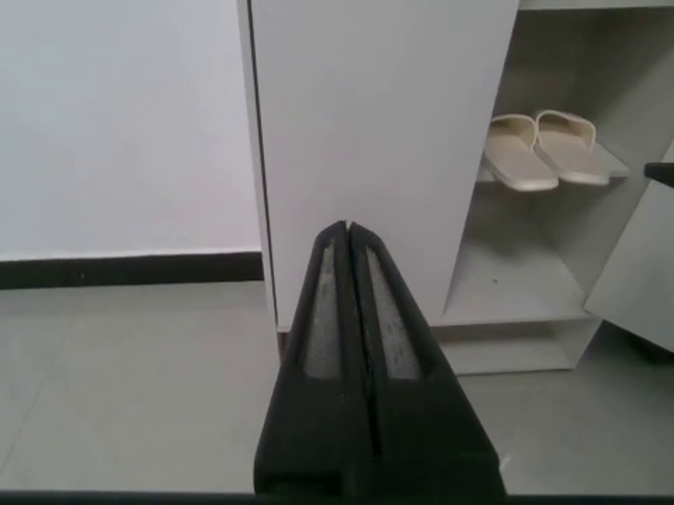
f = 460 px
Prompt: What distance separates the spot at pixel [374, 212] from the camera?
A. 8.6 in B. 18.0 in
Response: B

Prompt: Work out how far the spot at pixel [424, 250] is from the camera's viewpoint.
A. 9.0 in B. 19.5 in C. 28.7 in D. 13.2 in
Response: B

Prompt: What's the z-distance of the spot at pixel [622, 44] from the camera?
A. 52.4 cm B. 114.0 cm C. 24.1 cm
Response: A

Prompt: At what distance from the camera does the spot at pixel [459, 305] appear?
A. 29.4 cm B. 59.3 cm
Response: B

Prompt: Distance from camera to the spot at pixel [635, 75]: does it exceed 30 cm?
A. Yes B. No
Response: A

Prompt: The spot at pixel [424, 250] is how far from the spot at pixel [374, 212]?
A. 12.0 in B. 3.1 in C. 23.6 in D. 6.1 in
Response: B

